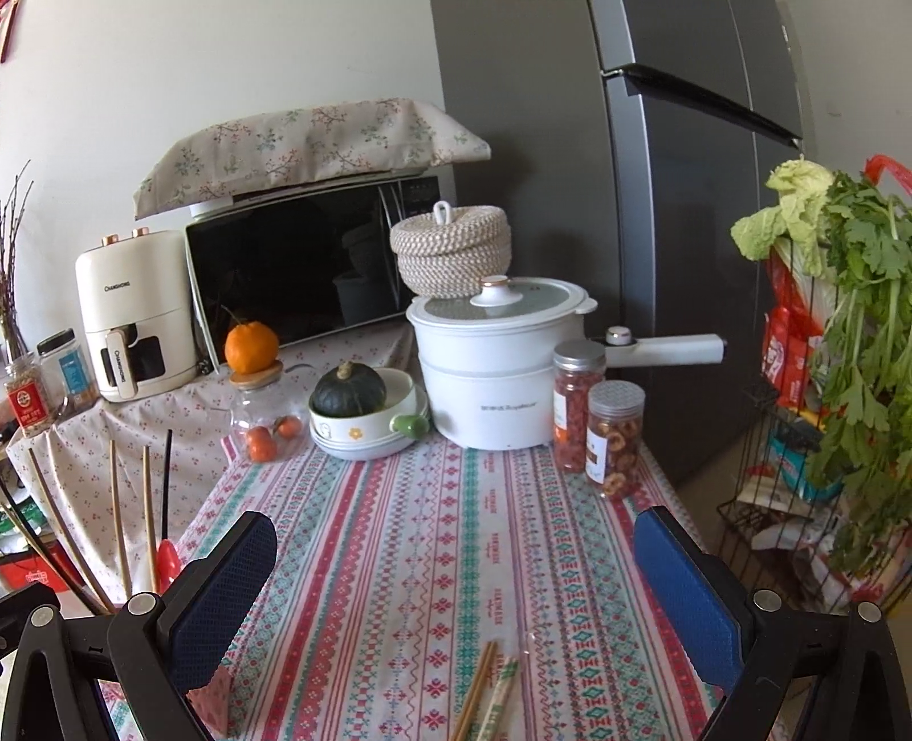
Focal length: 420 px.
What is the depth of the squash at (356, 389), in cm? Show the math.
Physical size ≈ 10.0 cm
Edges: (314, 389), (386, 389)
Size in the image = 386 − 314 = 72 px
Distance from the camera = focal length × physical size ÷ size in the image = 420 × 10.0 ÷ 72 = 58.3 cm
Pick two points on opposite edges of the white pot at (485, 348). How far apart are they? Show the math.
Physical size ≈ 22.1 cm
Edges: (492, 276), (536, 444)
Size in the image = √((536 − 492)² + (444 − 276)²) = 174 px
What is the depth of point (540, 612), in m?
0.318
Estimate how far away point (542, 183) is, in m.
0.735
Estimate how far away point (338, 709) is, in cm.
24.2
